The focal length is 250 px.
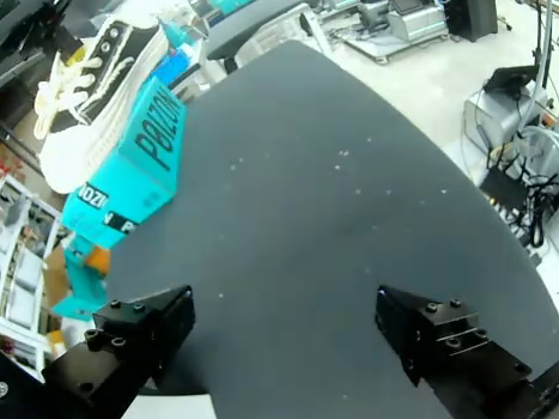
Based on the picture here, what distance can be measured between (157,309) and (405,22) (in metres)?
2.023

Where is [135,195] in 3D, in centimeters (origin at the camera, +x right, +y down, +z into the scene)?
(-28.6, -2.6, 44.7)

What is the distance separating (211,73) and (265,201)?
1252 millimetres

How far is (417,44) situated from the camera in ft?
4.695

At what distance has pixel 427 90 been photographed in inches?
47.59

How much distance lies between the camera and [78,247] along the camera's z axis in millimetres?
1225

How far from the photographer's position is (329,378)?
197 mm

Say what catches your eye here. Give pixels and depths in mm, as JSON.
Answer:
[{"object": "shoe", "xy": [91, 89], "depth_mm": 170}]

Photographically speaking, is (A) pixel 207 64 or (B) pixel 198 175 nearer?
(B) pixel 198 175

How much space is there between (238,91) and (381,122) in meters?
0.411

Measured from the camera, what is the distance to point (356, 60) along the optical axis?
1.702 metres

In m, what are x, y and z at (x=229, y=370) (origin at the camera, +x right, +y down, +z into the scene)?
(-0.059, 0.186, 0.247)

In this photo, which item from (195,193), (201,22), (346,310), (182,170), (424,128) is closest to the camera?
(346,310)

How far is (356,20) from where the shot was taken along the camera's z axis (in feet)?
6.950

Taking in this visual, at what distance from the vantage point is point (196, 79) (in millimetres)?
1246

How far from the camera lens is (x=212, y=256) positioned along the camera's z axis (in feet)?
1.139

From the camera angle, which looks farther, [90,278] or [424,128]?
[90,278]

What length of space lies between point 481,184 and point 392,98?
812mm
